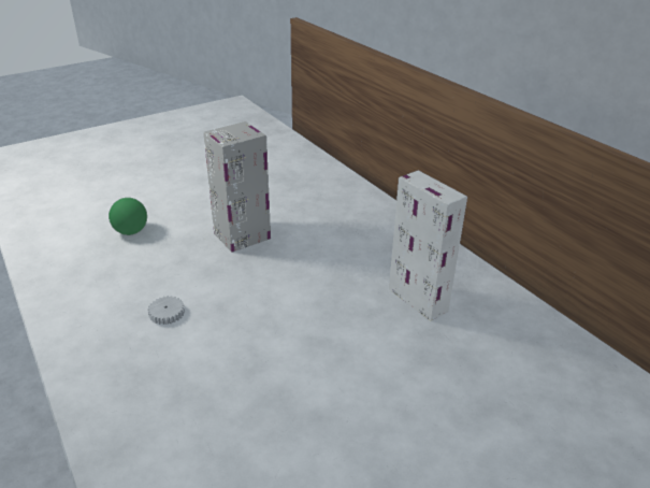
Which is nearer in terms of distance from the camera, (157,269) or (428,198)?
(428,198)

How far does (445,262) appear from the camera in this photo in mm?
838

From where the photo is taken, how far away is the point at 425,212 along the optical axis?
817 millimetres

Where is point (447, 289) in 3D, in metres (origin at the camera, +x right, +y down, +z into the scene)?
(0.173, 0.064, 0.874)

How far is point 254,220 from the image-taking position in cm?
101.7

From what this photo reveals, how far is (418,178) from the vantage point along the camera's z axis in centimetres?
83.4

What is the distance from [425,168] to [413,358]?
1.975 ft

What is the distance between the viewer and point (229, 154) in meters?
0.926

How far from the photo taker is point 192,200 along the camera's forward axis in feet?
3.828

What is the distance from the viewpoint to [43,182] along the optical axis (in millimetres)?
1222

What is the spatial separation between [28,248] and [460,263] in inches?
28.83

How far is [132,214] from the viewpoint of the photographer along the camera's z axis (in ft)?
3.358

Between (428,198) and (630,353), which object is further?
(630,353)

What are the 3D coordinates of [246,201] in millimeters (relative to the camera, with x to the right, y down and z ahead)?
(-128, -70, 989)

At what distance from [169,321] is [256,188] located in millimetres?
260

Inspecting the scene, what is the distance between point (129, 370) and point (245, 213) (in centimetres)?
32.5

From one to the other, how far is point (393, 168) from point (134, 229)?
0.643 m

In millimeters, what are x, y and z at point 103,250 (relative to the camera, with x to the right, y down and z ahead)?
(-379, 12, 1021)

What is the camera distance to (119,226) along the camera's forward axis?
102.5 centimetres
